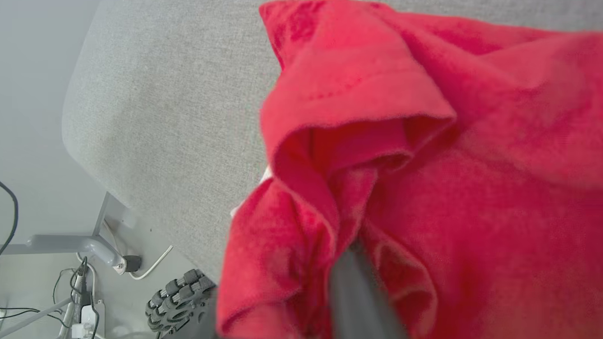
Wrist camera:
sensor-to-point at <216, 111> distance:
207 mm
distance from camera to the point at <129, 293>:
826 mm
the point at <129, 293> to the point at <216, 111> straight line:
886 mm
